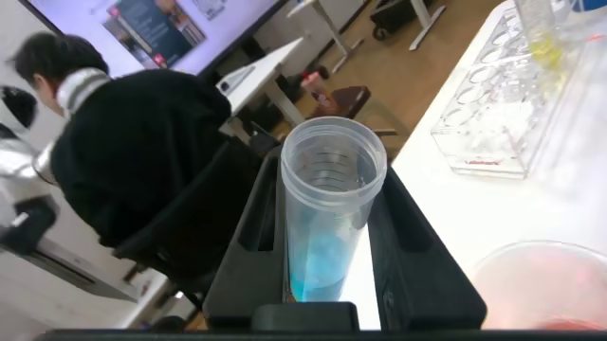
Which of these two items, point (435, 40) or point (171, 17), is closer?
point (435, 40)

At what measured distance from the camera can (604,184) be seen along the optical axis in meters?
0.267

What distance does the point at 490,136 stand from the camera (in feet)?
1.110

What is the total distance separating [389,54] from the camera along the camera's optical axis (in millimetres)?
2533

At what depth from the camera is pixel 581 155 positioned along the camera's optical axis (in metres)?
0.296

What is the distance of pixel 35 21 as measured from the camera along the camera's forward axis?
2118 mm

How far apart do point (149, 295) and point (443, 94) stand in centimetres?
173.6

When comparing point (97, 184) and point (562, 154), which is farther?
point (97, 184)

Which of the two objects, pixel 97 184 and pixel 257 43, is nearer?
pixel 97 184

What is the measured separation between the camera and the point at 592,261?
16.2 cm

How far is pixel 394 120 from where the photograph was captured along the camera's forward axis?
53.87 inches

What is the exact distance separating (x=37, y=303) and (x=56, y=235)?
1.309 m

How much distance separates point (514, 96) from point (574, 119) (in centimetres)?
6.2

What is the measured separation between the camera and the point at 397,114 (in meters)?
1.858

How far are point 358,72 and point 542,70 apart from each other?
96.26 inches

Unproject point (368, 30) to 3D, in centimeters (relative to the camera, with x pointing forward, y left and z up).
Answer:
(331.8, -76.7, 151.0)

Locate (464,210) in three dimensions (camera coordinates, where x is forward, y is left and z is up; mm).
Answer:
(334, -182, -45)
